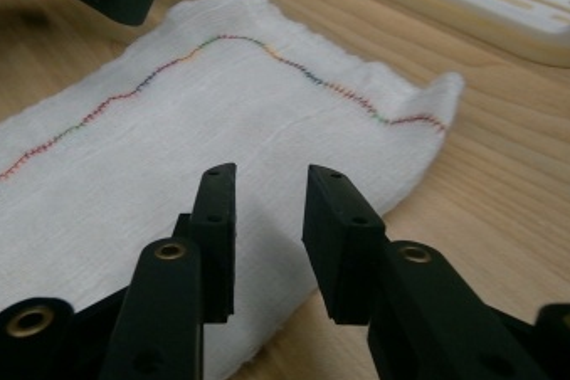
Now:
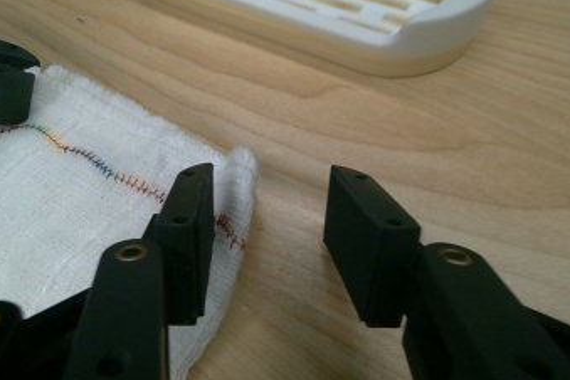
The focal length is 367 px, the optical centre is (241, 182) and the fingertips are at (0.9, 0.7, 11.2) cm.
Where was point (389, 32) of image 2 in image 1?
[559, 25]
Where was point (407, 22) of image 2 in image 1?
out of view
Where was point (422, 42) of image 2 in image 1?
out of view
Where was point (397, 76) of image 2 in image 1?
[556, 65]
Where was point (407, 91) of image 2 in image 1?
[563, 77]
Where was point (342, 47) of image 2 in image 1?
[511, 32]
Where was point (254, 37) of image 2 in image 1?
[426, 17]
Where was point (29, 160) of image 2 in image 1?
[251, 59]
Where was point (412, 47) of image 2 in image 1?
out of view
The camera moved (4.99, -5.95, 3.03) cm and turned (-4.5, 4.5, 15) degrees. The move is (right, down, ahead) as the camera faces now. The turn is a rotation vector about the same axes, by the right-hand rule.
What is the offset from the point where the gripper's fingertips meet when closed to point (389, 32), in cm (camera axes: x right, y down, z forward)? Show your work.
In image 1: (559, 25)
Lens distortion: small
With the camera's turn undone = (559, 25) rotated by (4.5, -4.5, -15) degrees = (472, -73)
Disparity in y = -73 − 32 = -105 px
Pixels from centre = -73 − 182 = -255 px
Depth = (focal length × move down − pixels from centre × move ahead) / disparity = (367 × (-5.95) − (-255) × 3.03) / (-105) = (-2183.65 − (-772.65)) / (-105) = -1411 / (-105) = 13.4 cm
Right of the camera = (x − centre x) × depth / focal length = (389 − 241) × 13.4 / 367 = 5.4 cm
Down from the camera = (y − centre y) × depth / focal length = (32 − 182) × 13.4 / 367 = -5.5 cm
From the fingertips = (right, down, depth) − fingertips = (5.4, -5.5, 13.4) − (0.9, 0.7, 11.2) = (4.5, -6.2, 2.2) cm
Between the fingers? no
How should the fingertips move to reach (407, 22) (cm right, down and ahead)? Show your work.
In image 1: out of view, so can't triangulate
Depth ≈ 12.2 cm
Right of the camera = (x − centre x) × depth / focal length = (407 − 241) × 12.2 / 367 = 5.5 cm
Down from the camera = (y − centre y) × depth / focal length = (22 − 182) × 12.2 / 367 = -5.3 cm
From the fingertips = (right, down, depth) − fingertips = (5.5, -5.3, 12.2) − (0.9, 0.7, 11.2) = (4.6, -6.0, 1.0) cm
Between the fingers? no
